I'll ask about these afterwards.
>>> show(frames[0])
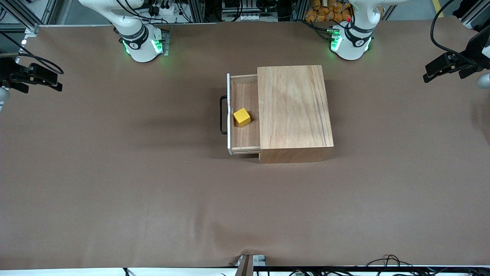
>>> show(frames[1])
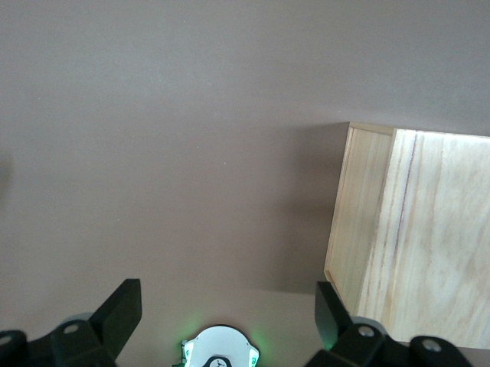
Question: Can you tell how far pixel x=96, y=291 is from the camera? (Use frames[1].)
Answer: about 72.3 centimeters

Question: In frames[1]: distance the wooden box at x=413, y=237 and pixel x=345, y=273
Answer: about 15.9 centimeters

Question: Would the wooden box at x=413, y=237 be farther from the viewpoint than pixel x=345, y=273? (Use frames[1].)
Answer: no

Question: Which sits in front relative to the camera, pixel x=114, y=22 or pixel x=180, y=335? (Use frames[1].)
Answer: pixel x=114, y=22

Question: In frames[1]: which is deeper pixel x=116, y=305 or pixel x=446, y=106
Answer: pixel x=446, y=106

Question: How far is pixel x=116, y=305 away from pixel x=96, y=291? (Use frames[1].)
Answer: about 71.0 centimeters

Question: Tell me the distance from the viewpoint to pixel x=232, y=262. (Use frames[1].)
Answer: about 69.4 centimeters

